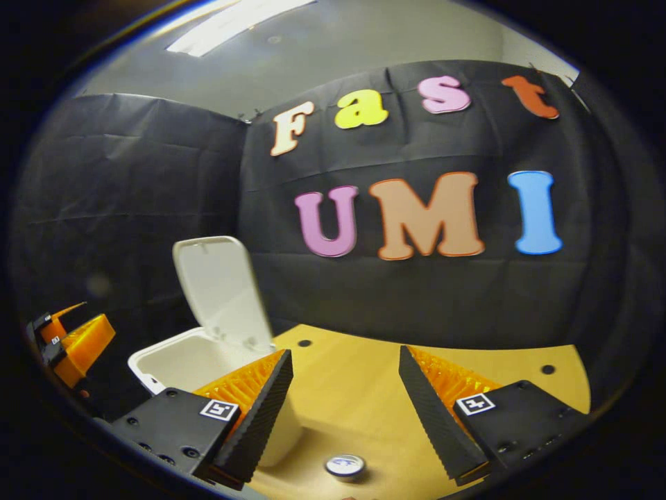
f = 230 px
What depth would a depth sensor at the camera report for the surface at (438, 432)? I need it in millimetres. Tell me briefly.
Roughly 58 mm.
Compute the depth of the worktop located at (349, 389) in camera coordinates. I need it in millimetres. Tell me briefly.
That's 459 mm.
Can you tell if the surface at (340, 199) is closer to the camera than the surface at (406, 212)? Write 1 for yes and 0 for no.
0
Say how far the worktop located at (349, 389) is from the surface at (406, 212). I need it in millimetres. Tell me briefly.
Around 632 mm, point to point.
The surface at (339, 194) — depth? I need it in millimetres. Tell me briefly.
Roughly 869 mm.
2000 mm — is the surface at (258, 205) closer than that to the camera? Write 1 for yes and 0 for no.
1
